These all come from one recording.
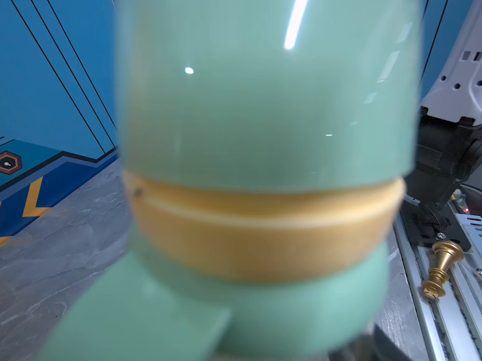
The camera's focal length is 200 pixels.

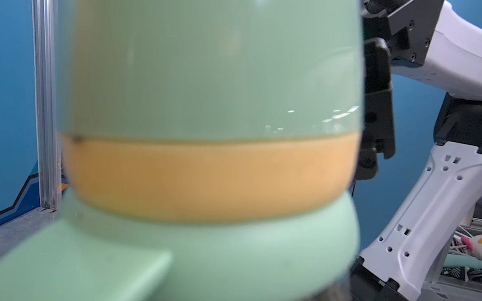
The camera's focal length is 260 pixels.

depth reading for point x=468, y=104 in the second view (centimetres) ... 37
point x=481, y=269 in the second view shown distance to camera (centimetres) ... 73
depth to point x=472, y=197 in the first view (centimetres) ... 33
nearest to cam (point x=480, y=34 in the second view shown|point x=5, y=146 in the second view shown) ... point x=480, y=34 in the second view shown
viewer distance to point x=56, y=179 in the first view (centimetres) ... 53
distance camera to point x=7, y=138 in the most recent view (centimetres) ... 57
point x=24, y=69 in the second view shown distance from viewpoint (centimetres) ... 60
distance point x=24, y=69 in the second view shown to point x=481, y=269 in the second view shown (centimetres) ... 123
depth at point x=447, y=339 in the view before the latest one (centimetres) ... 21
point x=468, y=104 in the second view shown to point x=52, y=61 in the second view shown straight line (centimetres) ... 83
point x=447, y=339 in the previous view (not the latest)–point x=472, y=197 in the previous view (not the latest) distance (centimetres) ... 25
